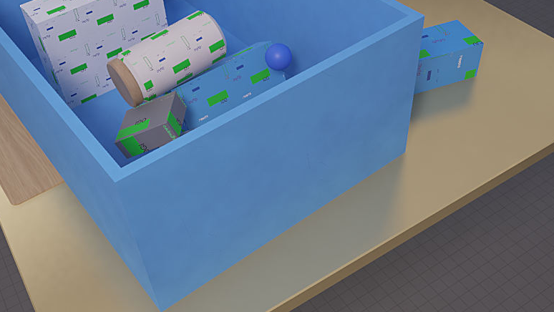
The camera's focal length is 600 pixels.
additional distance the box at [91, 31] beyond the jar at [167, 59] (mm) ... 119
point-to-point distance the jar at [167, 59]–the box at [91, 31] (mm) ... 191
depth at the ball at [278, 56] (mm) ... 858
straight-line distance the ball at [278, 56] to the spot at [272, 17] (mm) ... 112
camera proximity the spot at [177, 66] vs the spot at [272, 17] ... spot at [177, 66]
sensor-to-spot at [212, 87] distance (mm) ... 851
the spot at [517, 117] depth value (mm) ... 889
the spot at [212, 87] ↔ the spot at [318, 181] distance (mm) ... 219
